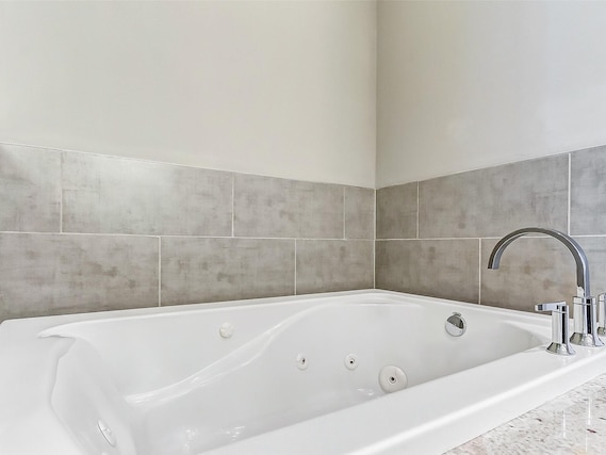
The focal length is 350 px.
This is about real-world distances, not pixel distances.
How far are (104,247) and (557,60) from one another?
1.58m

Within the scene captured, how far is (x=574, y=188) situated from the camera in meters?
1.09

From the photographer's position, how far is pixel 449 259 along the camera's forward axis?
4.74 ft

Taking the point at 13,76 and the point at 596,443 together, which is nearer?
the point at 596,443

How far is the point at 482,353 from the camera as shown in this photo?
42.8 inches

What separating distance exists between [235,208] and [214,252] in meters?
0.19

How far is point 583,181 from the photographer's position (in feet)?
3.53

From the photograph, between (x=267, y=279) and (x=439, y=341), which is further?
(x=267, y=279)

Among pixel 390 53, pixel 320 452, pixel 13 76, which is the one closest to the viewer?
pixel 320 452

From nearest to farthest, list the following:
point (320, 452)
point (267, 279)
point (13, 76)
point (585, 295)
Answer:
1. point (320, 452)
2. point (585, 295)
3. point (13, 76)
4. point (267, 279)

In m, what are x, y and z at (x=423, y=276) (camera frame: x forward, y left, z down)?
(1.54, -0.52, 0.21)

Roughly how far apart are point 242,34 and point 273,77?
0.20 metres

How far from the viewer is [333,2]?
169 cm

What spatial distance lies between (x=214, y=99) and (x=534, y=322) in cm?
130

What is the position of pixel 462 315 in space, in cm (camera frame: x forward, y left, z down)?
(117, -52, 29)

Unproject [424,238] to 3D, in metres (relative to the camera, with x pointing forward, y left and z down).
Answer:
(1.55, -0.53, 0.05)

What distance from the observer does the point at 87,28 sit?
1136 millimetres

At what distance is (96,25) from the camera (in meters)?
1.15

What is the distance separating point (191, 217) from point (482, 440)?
112 cm

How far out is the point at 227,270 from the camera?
1.38 m

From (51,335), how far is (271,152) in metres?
0.99

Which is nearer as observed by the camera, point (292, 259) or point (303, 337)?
point (303, 337)

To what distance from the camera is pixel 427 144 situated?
61.6 inches
